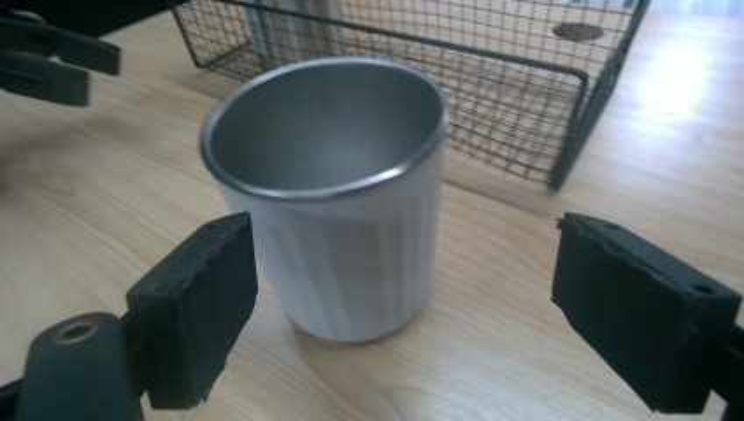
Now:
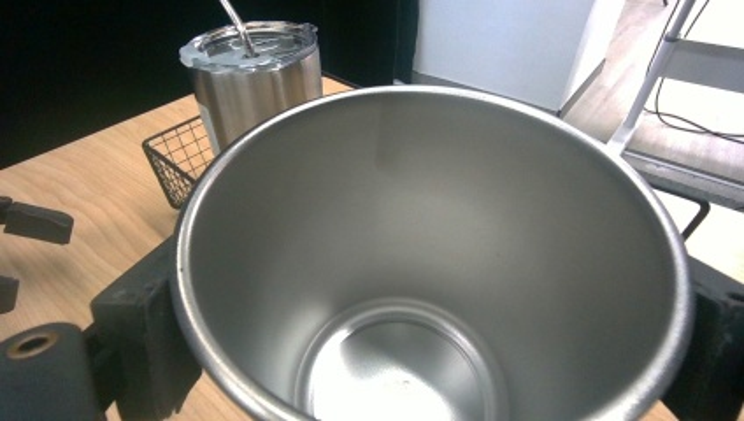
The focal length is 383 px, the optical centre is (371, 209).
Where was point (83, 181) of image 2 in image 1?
hidden
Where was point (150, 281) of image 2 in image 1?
on the gripper
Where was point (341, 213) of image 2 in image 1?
out of view
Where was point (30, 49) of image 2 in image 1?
out of view
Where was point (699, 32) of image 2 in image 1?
out of view
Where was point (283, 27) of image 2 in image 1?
out of view
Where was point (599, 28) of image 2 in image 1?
out of view
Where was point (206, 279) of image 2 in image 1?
on the gripper
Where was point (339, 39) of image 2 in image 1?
out of view
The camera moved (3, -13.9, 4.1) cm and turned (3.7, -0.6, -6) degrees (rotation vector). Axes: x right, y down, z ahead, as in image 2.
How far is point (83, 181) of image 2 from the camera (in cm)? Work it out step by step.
Same point in image 1: hidden, so can't triangulate
Estimated depth ≈ 41.7 cm
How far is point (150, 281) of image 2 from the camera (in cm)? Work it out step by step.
Same point in image 1: it moves with the camera, so can't triangulate
Estimated depth ≈ 6.5 cm
